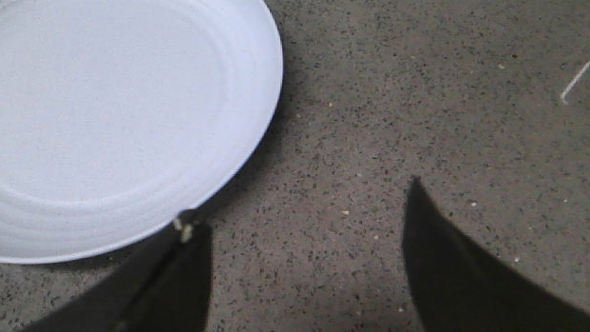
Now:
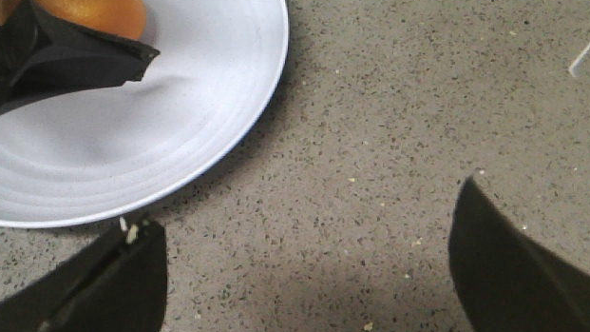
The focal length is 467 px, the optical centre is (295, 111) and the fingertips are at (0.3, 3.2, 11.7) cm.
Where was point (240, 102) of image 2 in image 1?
[236, 135]
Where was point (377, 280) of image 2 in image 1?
[371, 314]
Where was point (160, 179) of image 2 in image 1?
[155, 213]
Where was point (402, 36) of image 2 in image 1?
[394, 70]
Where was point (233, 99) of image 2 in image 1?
[229, 132]
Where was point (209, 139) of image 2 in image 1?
[205, 172]
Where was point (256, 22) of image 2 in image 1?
[251, 57]
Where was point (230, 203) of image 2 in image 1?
[225, 236]
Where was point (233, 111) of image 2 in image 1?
[229, 145]
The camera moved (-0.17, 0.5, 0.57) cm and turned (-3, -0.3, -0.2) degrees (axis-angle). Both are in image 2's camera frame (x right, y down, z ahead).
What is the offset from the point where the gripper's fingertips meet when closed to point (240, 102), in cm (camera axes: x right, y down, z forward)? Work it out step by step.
Same point in image 1: (236, 135)
Lens distortion: small
Corrected for the turn = (236, 135) rotated by (3, 0.3, 0.2) degrees = (239, 110)
Shift in y = 110 − 102 = 8 px, too small to triangulate
Depth ≈ 26.1 cm
Right of the camera = (x − centre x) × depth ÷ focal length = (240 − 295) × 26.1 ÷ 467 = -3.1 cm
Down from the camera = (y − centre y) × depth ÷ focal length = (102 − 111) × 26.1 ÷ 467 = -0.5 cm
Offset = (right, down, depth) − fingertips = (-3.1, -0.5, 26.1) − (0.3, 3.2, 11.7) = (-3.4, -3.7, 14.4) cm
Would closing now pinch that exact spot? no
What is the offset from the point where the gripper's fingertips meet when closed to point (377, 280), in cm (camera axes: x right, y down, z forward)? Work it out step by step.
Same point in image 1: (371, 314)
Lens distortion: small
Corrected for the turn = (371, 314) rotated by (3, 0.3, 0.2) degrees = (371, 286)
Shift in x = 371 − 377 = -6 px, too small to triangulate
Depth ≈ 22.8 cm
Right of the camera = (x − centre x) × depth ÷ focal length = (377 − 295) × 22.8 ÷ 467 = 4.0 cm
Down from the camera = (y − centre y) × depth ÷ focal length = (280 − 111) × 22.8 ÷ 467 = 8.3 cm
Offset = (right, down, depth) − fingertips = (4.0, 8.3, 22.8) − (0.3, 3.2, 11.7) = (3.7, 5.1, 11.1) cm
Would closing now pinch that exact spot? no
